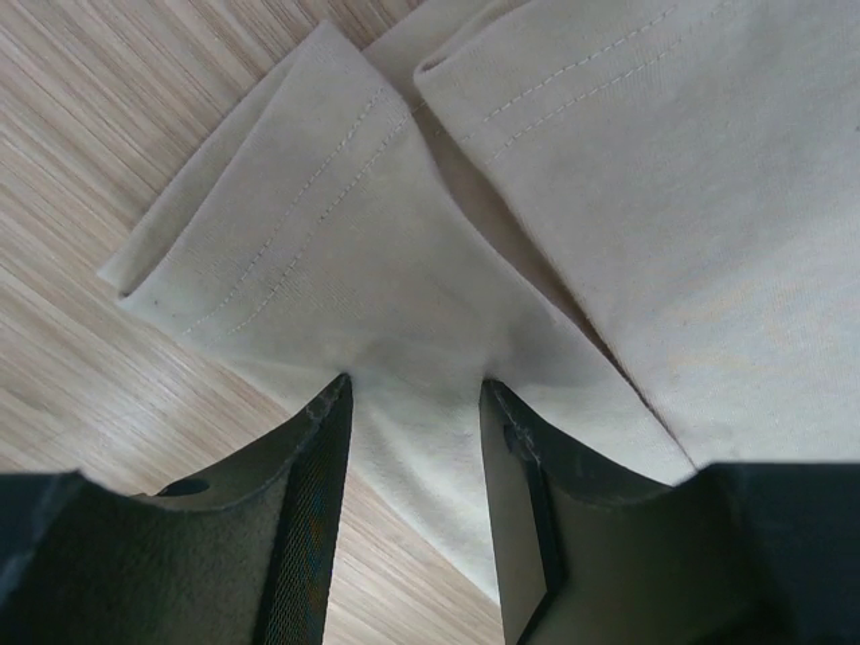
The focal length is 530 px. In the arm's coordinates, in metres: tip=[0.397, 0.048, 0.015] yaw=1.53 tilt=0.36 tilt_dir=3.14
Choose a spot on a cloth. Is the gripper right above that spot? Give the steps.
Cloth: pixel (589, 204)
Going straight down, the gripper lands at: (419, 382)
Offset right in the picture ≈ 0.040 m
Offset up in the picture ≈ 0.054 m
Picture right, in the arm's axes = (cos(yaw), sin(yaw)) = (cos(1.53), sin(1.53)) = (0.041, 0.999)
Picture up, in the arm's axes = (-sin(yaw), cos(yaw)) = (-0.999, 0.041)
Move = offset right · picture right + offset up · picture up = 0.040 · (0.041, 0.999) + 0.054 · (-0.999, 0.041) = (-0.052, 0.042) m
New position = tip + move = (0.397, 0.048) + (-0.052, 0.042) = (0.345, 0.090) m
Distance to move = √((-0.052)² + 0.042²) = 0.067 m
Lined up (within 0.02 m)? 0.067 ≥ 0.02, so no
